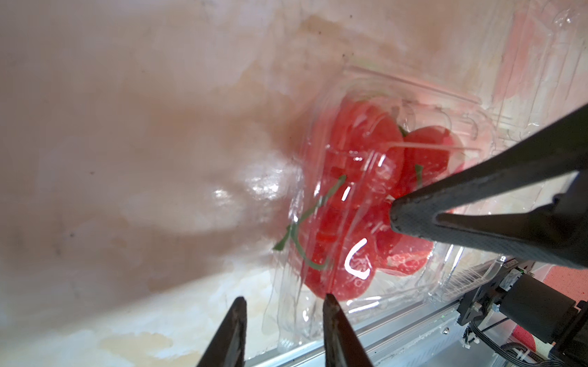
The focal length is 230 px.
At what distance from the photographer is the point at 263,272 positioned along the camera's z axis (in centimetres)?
12.2

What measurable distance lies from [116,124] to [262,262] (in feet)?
0.276

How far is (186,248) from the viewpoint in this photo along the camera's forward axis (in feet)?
0.313

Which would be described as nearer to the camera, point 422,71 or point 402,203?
point 402,203

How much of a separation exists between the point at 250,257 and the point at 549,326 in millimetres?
400

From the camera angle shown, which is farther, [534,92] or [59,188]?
[534,92]

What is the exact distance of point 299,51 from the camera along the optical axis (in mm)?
89

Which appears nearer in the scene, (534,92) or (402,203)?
(402,203)

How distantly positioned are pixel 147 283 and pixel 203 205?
0.123ft

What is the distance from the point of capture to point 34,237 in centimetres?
6.8

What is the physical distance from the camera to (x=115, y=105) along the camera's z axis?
0.067 metres

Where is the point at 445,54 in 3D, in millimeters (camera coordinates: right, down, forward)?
(83, -67, 131)

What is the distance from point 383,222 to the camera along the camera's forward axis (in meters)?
0.105

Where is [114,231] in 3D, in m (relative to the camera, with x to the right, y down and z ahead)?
(-0.063, 0.016, 0.079)

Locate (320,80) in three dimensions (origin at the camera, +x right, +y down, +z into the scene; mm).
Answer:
(11, -41, 98)

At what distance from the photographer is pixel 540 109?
0.220 metres

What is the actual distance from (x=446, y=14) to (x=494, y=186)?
0.097 meters

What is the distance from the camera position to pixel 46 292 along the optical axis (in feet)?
0.247

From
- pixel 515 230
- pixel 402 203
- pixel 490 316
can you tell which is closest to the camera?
pixel 515 230

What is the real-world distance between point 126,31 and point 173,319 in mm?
108

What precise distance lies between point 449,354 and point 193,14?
1.659 ft

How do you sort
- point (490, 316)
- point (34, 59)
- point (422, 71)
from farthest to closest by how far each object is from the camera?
1. point (490, 316)
2. point (422, 71)
3. point (34, 59)

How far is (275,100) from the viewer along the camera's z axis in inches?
3.60
